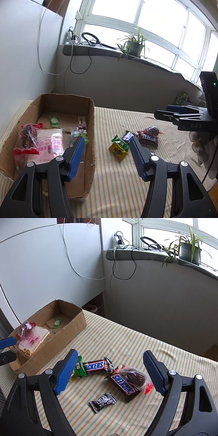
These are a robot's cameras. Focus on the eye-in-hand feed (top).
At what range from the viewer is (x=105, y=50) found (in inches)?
23.94

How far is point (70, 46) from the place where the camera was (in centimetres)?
55.5

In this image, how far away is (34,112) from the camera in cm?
23.9

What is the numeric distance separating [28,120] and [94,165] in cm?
19.9

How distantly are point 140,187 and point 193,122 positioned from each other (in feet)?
0.561

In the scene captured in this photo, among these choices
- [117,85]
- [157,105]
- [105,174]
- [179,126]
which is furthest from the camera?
[157,105]

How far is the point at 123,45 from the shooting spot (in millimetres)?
592

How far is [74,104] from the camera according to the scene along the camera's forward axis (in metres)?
0.305

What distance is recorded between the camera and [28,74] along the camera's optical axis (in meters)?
0.307

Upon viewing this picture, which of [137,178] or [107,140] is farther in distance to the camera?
[107,140]

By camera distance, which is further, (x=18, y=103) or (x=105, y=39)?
(x=105, y=39)

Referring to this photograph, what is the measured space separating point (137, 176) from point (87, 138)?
0.493ft

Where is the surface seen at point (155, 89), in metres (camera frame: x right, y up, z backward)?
(0.395, 0.167, -0.820)

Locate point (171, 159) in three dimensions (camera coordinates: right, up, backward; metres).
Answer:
(0.193, -0.154, -0.251)

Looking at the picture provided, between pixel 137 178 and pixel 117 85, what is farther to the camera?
pixel 117 85

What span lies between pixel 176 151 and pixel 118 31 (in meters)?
1.467

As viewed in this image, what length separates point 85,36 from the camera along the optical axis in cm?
108.1

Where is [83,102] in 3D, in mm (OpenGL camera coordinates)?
(-76, 20, -304)

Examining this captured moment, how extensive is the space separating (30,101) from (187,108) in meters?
0.509

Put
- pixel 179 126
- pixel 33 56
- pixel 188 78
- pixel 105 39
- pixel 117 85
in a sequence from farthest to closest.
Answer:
pixel 188 78 > pixel 105 39 > pixel 117 85 > pixel 33 56 > pixel 179 126

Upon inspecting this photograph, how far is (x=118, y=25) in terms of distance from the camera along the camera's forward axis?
1.057 metres

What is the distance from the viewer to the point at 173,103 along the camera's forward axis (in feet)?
3.090

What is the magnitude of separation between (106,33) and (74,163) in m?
1.501
